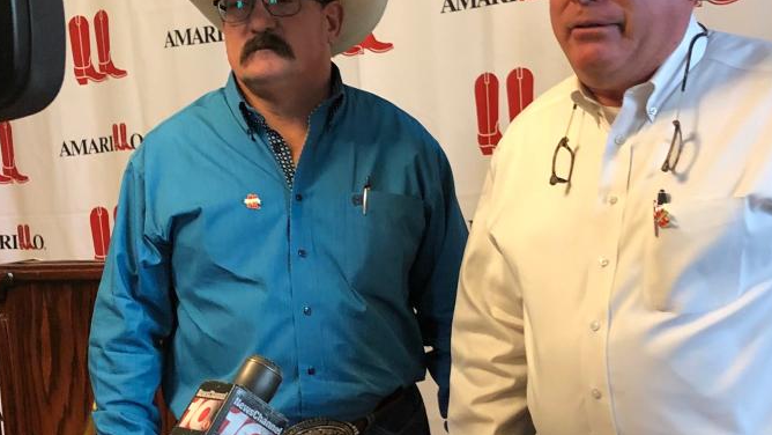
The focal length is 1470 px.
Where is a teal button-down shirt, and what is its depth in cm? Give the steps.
Position in the image: (273, 266)
Endpoints: (89, 365), (451, 175)
Apparent size = sqrt((451 - 89)^2 + (365 - 175)^2) = 409 px
Actual size: about 53.4 cm
Distance from the camera = focal length * actual size / apparent size = 1470 * 53.4 / 409 = 191.9 cm
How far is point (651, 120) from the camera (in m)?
1.677
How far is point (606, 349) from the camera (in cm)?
164.2
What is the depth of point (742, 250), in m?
1.594
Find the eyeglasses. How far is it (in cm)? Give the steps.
Position in the image: (672, 152)
Endpoints: (548, 181), (709, 37)
Apparent size = sqrt((709 - 548)^2 + (181 - 37)^2) = 216 px
Actual size: about 25.3 cm
Distance from the camera = focal length * actual size / apparent size = 1470 * 25.3 / 216 = 172.2 cm
